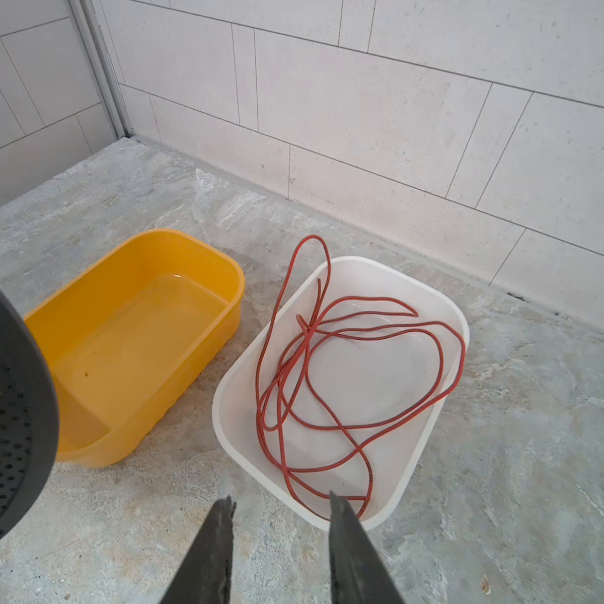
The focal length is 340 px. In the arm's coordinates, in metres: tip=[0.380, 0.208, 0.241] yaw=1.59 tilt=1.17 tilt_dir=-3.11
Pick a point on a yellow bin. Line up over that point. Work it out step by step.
Yellow bin: pixel (132, 330)
Where the gripper would land: (278, 591)
Gap right in the picture ≈ -0.173 m
Gap up in the picture ≈ 0.230 m
Picture right, in the arm's axes = (cos(yaw), sin(yaw)) = (cos(1.59), sin(1.59)) = (-0.019, 1.000)
Picture up, in the arm's axes = (-sin(yaw), cos(yaw)) = (-1.000, -0.019)
Move = gap right × picture right + gap up × picture up = -0.173 × (-0.019, 1.000) + 0.230 × (-1.000, -0.019) = (-0.227, -0.177) m
Goal = tip + move = (0.380, 0.208) + (-0.227, -0.177) = (0.153, 0.031) m
Distance to move = √((-0.227)² + (-0.177)²) = 0.288 m
Lined up before moving (within 0.02 m)? 0.288 ≥ 0.02, so no
